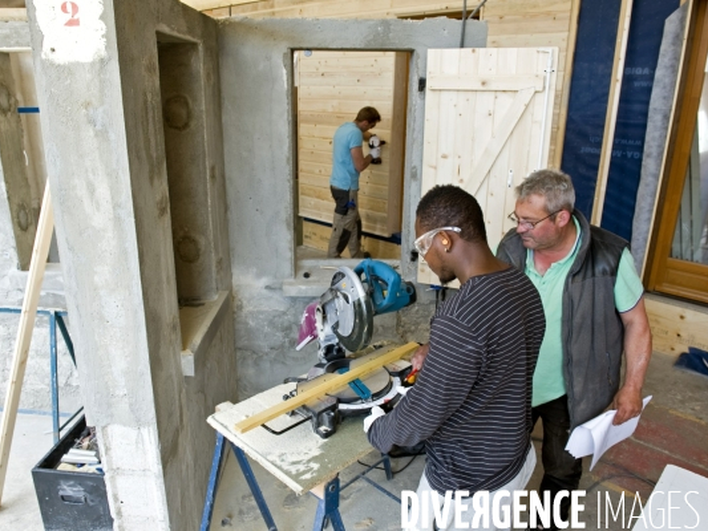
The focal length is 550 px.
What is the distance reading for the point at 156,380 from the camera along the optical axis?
2.27 meters

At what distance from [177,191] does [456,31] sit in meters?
2.05

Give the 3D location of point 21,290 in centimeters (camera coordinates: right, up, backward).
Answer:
(-224, -17, -366)

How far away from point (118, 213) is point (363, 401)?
1.19 metres

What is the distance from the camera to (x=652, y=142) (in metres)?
4.59

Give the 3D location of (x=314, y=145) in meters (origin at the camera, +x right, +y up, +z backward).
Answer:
(-0.51, 1.55, -7.03)

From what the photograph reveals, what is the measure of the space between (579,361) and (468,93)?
1891 mm

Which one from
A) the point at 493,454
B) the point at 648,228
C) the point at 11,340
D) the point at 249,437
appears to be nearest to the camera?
the point at 493,454

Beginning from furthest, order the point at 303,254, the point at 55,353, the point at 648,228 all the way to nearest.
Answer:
the point at 303,254 > the point at 648,228 > the point at 55,353

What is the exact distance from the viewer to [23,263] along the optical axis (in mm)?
3645

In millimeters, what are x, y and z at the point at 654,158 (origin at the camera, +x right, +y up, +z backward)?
(2520, 898, -4614)

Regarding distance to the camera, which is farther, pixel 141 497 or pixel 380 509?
pixel 380 509

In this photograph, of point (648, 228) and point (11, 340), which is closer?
point (11, 340)

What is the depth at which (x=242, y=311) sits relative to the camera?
156 inches

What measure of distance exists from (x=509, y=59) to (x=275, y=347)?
2.53 meters

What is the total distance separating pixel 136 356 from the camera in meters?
2.19

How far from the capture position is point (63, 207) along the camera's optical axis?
6.62 ft

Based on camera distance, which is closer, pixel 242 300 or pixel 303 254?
pixel 242 300

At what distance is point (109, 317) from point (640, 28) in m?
4.62

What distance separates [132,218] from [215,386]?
1.66 m

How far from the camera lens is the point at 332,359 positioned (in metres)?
2.48

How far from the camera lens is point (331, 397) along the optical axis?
2.19 m

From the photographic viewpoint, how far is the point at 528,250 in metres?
2.48
